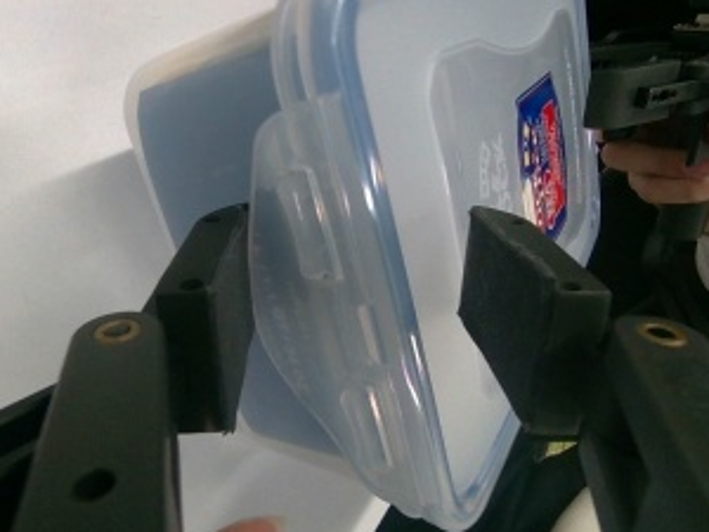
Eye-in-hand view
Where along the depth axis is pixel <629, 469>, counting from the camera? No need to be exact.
About 7cm.

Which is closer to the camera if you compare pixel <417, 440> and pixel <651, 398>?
It looks like pixel <651, 398> is nearer.

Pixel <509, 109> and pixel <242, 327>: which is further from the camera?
Pixel <509, 109> is farther.

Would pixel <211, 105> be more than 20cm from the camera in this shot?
no

